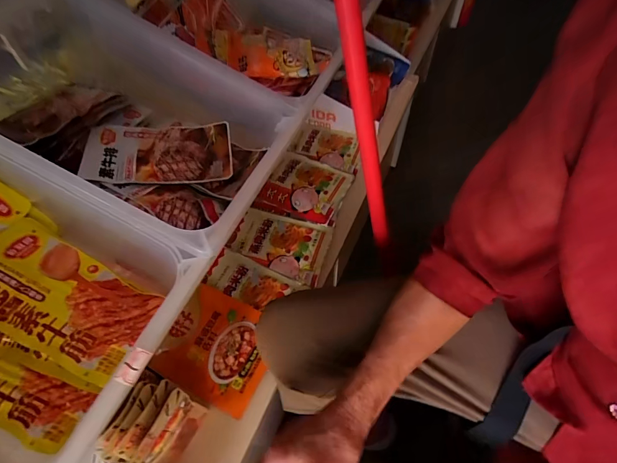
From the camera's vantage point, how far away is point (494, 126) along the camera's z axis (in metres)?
1.60

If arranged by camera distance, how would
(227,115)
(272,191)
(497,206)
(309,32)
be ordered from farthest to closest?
(272,191) > (309,32) > (227,115) > (497,206)

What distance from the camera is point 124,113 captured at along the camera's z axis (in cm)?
42.9

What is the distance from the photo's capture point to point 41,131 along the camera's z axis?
1.192 ft

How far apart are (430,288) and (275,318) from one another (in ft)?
0.56

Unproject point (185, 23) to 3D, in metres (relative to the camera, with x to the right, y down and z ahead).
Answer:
(-0.162, -0.275, 0.468)

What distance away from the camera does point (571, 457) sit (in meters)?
0.34

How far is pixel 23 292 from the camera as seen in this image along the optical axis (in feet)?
1.02

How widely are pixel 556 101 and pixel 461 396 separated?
30.3 centimetres

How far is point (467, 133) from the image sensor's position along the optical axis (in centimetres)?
152.4

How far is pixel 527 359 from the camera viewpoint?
349mm

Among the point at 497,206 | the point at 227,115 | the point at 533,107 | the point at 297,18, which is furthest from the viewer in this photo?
the point at 297,18

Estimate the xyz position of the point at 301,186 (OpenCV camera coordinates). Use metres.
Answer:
(-0.014, -0.089, 0.702)

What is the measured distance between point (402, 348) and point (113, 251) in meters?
0.31

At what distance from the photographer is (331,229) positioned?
0.66 m

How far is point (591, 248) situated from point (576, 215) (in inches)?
1.11

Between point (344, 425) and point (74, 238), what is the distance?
326mm

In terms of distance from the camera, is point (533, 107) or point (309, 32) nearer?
point (533, 107)

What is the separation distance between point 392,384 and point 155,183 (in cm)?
30.9

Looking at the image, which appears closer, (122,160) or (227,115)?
(122,160)

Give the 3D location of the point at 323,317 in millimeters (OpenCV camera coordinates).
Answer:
(17, 95, 395)

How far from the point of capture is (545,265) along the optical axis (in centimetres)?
33.0

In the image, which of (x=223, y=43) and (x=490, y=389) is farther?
(x=223, y=43)
